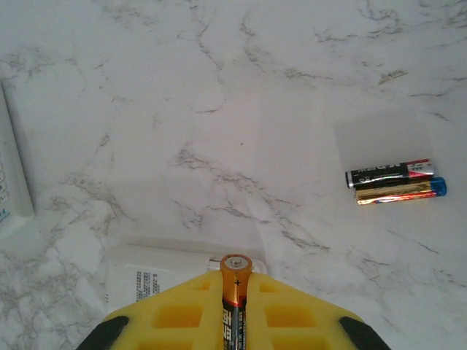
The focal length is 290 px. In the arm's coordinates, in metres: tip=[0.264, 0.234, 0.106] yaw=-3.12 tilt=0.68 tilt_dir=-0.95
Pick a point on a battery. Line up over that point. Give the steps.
Battery: pixel (420, 169)
Going straight down, the gripper lands at: (298, 251)
Offset right in the picture ≈ 0.066 m
Offset up in the picture ≈ 0.047 m
Picture right, in the arm's axes = (cos(yaw), sin(yaw)) = (cos(-3.12), sin(-3.12)) = (-1.000, -0.022)
Picture up, in the arm's axes = (-sin(yaw), cos(yaw)) = (0.022, -1.000)
Move = offset right * picture right + offset up * picture up = 0.066 * (-1.000, -0.022) + 0.047 * (0.022, -1.000) = (-0.065, -0.048) m
Target = tip + move = (0.264, 0.234) + (-0.065, -0.048) = (0.199, 0.186) m
Length of the move = sqrt((-0.065)^2 + (-0.048)^2) = 0.081 m
Lined up before moving (within 0.02 m)? 0.081 >= 0.02, so no
